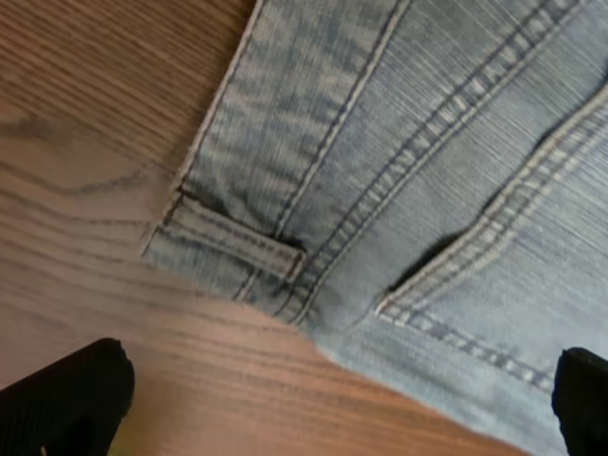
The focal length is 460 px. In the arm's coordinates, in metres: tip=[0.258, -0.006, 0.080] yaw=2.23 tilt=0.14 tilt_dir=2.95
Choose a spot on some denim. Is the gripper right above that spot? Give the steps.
Denim: pixel (479, 190)
Spot straight below the gripper: (318, 207)
Offset right in the picture ≈ 0.066 m
Offset up in the picture ≈ 0.006 m
Picture right, in the arm's axes = (cos(yaw), sin(yaw)) = (cos(2.23), sin(2.23)) = (-0.612, 0.790)
Picture up, in the arm's axes = (-sin(yaw), cos(yaw)) = (-0.790, -0.612)
Move = offset right × picture right + offset up × picture up = 0.066 × (-0.612, 0.790) + 0.006 × (-0.790, -0.612) = (-0.045, 0.048) m
Target = tip + move = (0.258, -0.006) + (-0.045, 0.048) = (0.213, 0.042) m
Distance to move = √((-0.045)² + 0.048²) = 0.066 m
Lined up (within 0.02 m)? 0.066 ≥ 0.02, so no
